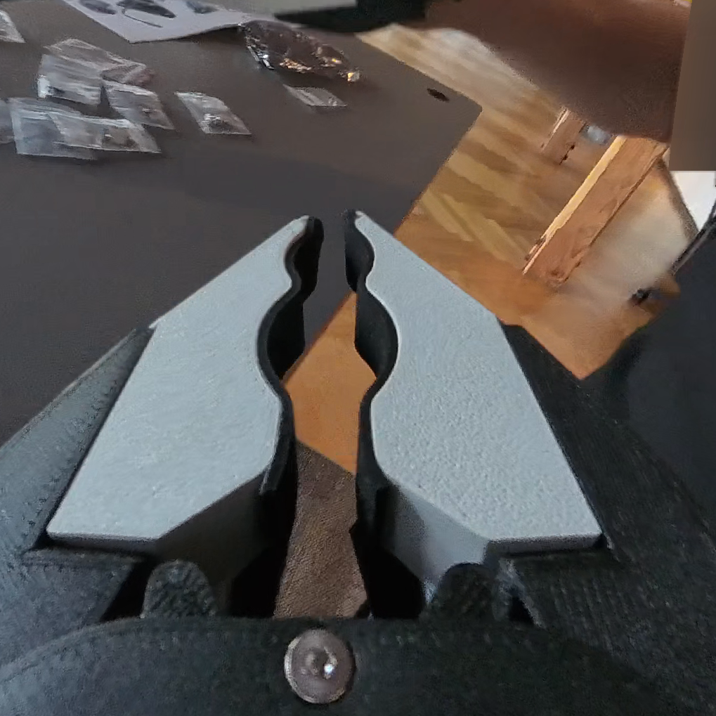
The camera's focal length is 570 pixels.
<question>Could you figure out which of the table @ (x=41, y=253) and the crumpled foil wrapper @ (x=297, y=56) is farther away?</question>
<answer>The crumpled foil wrapper is further.</answer>
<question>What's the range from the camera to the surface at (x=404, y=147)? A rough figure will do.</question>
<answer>It's about 22 in away.</answer>
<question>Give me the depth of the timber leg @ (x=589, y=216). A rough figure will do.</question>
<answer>It's 104 in away.</answer>
